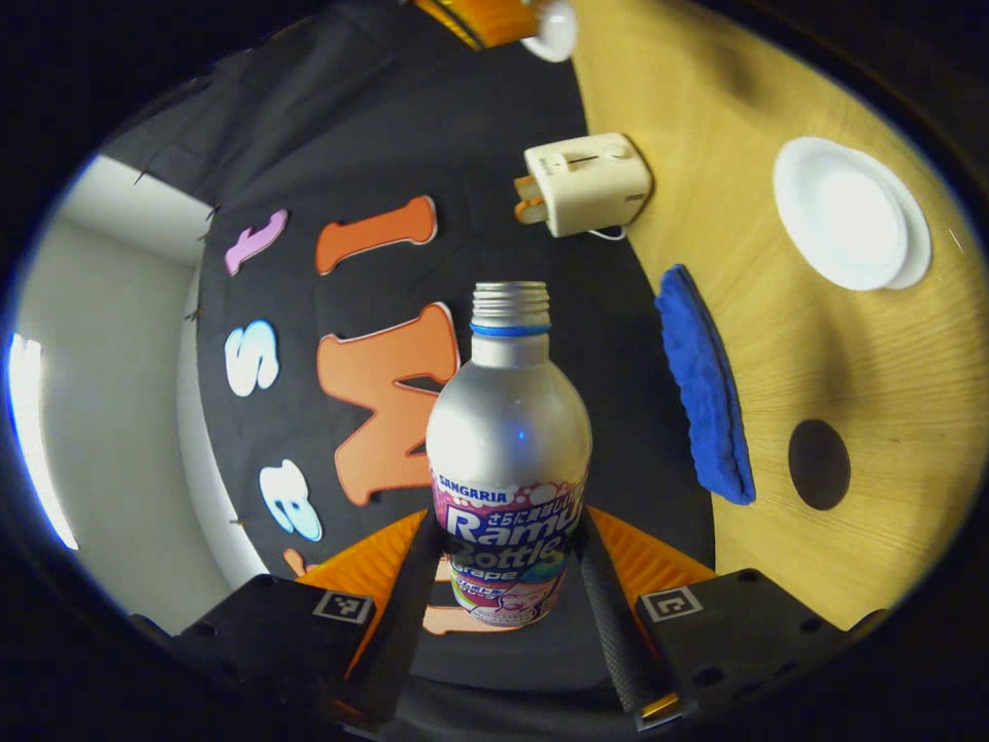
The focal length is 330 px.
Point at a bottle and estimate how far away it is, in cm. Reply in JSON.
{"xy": [508, 441], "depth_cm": 9.4}
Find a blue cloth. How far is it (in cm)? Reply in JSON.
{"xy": [695, 353], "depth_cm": 38.4}
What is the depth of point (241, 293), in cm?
70.3
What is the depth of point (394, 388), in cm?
55.7
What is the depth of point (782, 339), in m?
0.213
